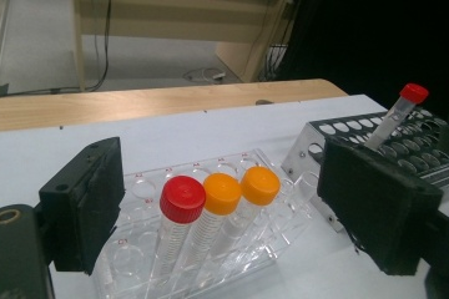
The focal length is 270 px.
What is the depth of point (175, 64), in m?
2.110
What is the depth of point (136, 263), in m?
0.154
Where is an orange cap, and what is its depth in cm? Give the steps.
Position in the image: (221, 185)
Edges: (222, 173), (222, 214)
Span in pixels = 214 - 173 = 41 px
Physical span ≈ 2.1 cm
Depth = focal length × physical span / span in pixels = 270 × 2.1 / 41 = 13.8 cm
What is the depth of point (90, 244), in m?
0.071
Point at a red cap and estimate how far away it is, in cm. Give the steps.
Position in the image: (182, 197)
Edges: (176, 222), (188, 178)
Span in pixels = √((188 - 176)² + (222 - 178)²) = 46 px
Physical span ≈ 2.1 cm
Depth = focal length × physical span / span in pixels = 270 × 2.1 / 46 = 12.3 cm
